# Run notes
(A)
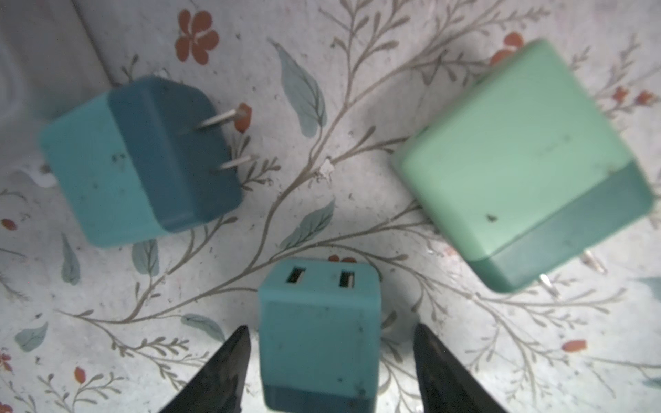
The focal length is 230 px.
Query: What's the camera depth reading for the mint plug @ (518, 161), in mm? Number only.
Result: 53
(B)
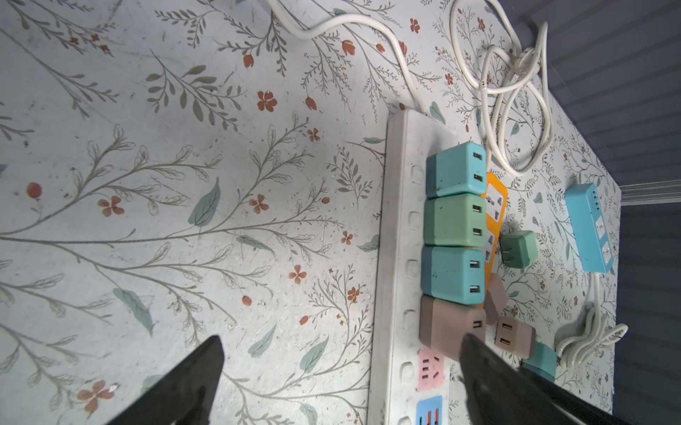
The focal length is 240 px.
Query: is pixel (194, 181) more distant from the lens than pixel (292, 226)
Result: nope
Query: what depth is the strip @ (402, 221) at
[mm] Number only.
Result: 216
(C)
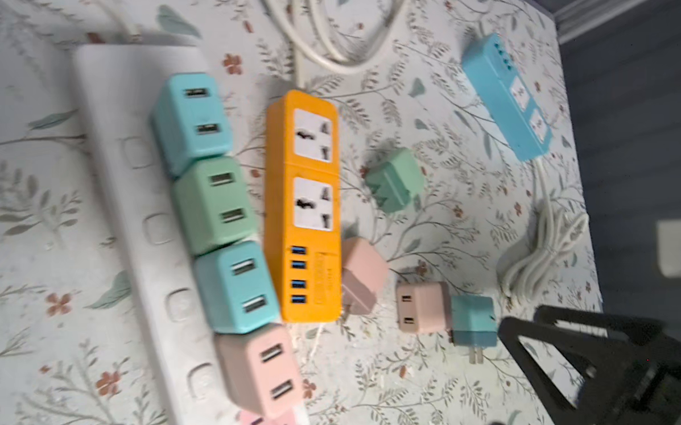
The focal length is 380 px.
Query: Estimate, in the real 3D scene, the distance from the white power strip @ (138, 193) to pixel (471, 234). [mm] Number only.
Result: 357
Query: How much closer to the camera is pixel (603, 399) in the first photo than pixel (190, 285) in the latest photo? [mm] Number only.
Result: 118
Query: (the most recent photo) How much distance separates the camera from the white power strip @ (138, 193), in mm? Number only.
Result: 201
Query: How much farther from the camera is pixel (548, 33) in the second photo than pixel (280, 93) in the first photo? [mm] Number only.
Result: 332
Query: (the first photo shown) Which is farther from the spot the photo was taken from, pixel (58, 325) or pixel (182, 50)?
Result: pixel (58, 325)
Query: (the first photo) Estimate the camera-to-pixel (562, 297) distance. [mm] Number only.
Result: 85
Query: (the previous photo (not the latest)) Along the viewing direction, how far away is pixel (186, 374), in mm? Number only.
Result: 74
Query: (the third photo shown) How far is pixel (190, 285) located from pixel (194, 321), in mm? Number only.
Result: 19
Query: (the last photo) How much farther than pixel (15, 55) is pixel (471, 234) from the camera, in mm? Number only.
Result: 246
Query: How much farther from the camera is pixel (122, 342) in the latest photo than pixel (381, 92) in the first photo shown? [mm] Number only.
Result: 132
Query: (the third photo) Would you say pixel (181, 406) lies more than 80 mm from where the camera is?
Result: yep
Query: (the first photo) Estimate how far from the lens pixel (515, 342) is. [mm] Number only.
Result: 92
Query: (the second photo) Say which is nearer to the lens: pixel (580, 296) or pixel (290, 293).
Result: pixel (290, 293)
